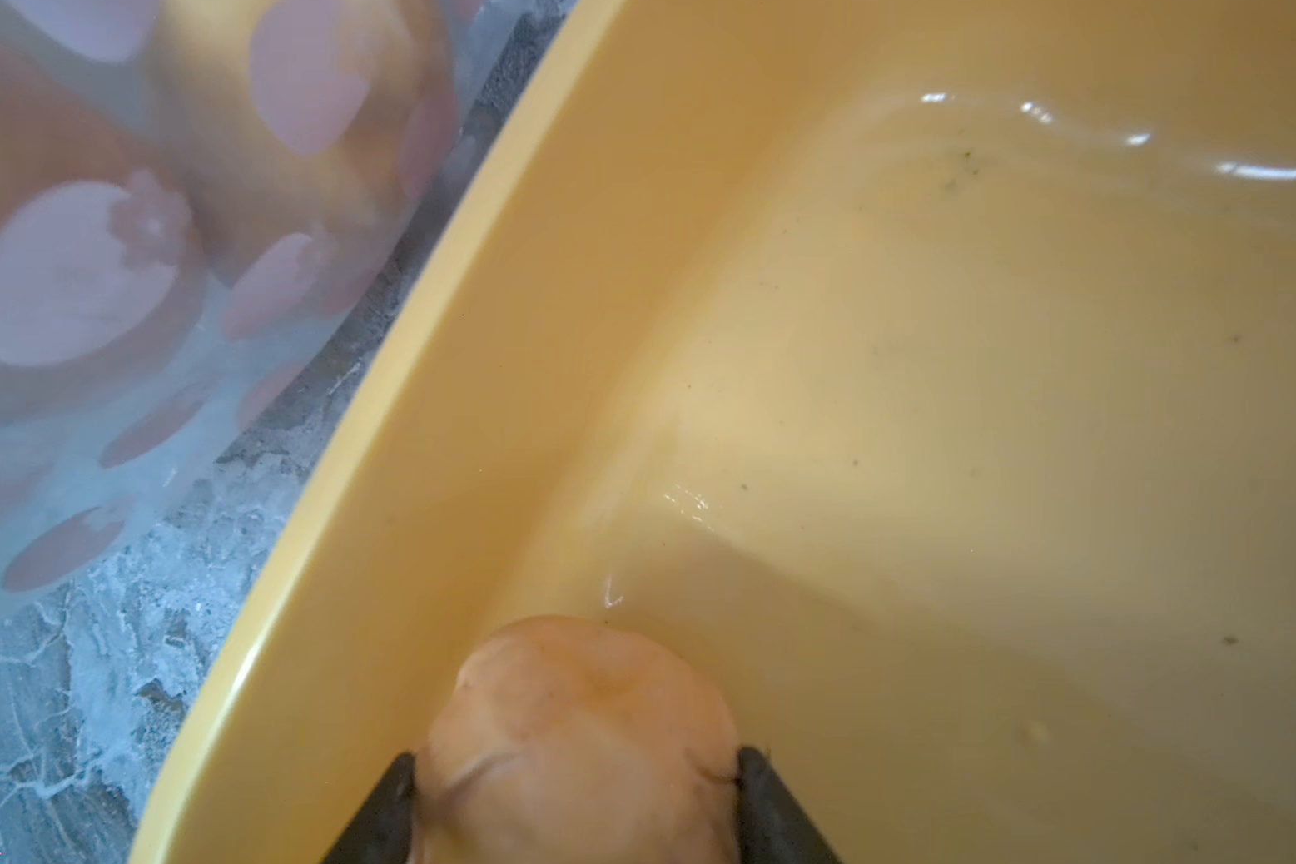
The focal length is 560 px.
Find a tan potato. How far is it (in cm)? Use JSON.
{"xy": [575, 846], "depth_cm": 7.5}
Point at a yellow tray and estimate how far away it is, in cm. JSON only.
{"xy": [891, 371], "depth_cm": 11.2}
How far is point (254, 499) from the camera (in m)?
0.191
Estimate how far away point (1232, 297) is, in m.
0.096
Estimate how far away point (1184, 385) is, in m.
0.096
